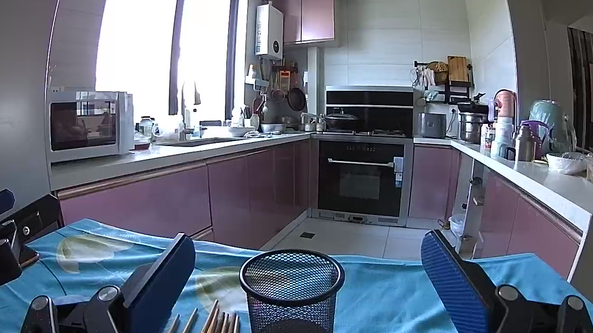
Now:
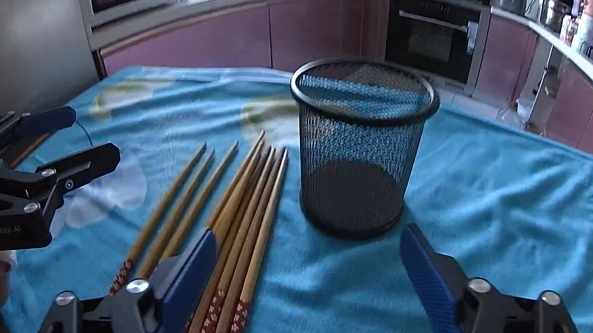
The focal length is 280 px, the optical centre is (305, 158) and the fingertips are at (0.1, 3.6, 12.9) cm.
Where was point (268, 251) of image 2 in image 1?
out of view
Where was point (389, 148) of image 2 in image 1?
[314, 311]
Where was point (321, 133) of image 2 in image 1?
[264, 308]
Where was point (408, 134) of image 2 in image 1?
[327, 302]
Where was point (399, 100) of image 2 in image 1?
[317, 275]
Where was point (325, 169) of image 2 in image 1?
[270, 329]
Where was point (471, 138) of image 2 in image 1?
[390, 282]
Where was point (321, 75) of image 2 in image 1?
[259, 265]
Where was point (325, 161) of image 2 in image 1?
[269, 323]
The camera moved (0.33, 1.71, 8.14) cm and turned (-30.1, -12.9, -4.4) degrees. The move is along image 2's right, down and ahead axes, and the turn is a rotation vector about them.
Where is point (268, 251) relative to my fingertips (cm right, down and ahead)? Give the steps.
Same point in image 1: out of view, so can't triangulate
Depth by eye ≈ 18.1 cm
Right of the camera ≈ -2.5 cm
Down from the camera ≈ 6.3 cm
Offset = (right, down, depth) - fingertips = (-2.5, 6.3, 18.1) - (0.1, 3.6, 12.9) = (-2.6, 2.7, 5.2) cm
Would the fingertips close on that exact spot? no
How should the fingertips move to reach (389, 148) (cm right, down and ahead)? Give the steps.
Same point in image 1: (314, 311)
Lens distortion: too large to triangulate
Depth by eye ≈ 14.7 cm
Right of the camera = (x - centre x) × depth / focal length = (389 - 305) × 14.7 / 280 = 4.4 cm
Down from the camera = (y - centre y) × depth / focal length = (148 - 158) × 14.7 / 280 = -0.5 cm
Offset = (right, down, depth) - fingertips = (4.4, -0.5, 14.7) - (0.1, 3.6, 12.9) = (4.3, -4.1, 1.8) cm
Would the fingertips close on that exact spot? no
